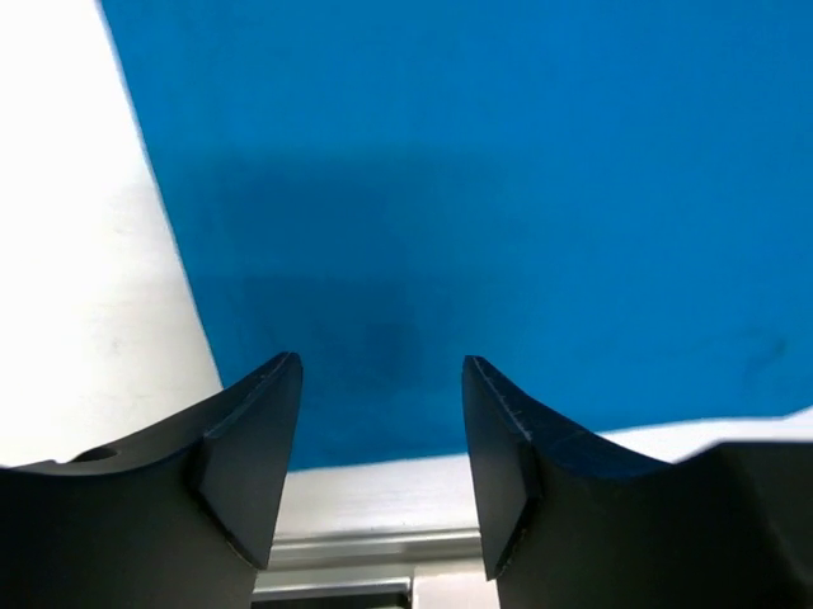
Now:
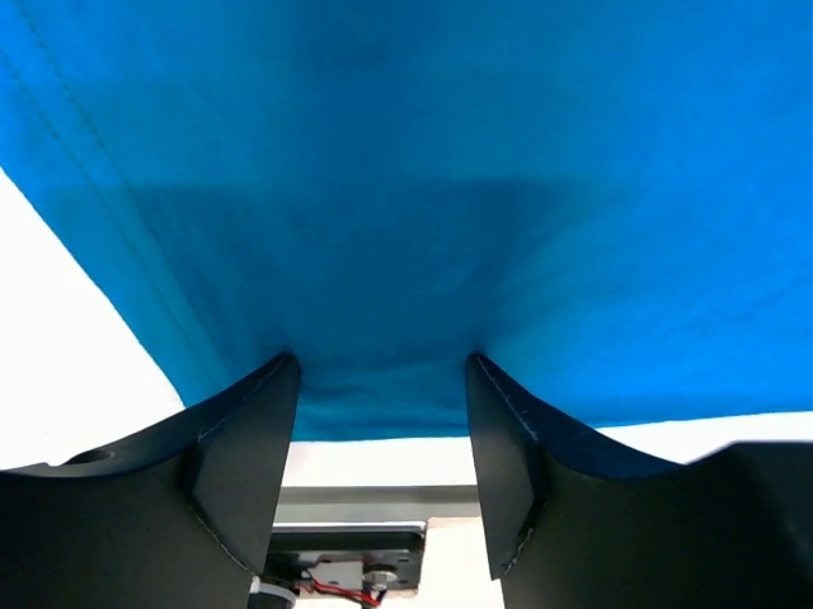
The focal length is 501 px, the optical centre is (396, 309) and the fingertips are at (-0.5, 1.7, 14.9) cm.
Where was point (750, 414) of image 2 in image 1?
[641, 424]
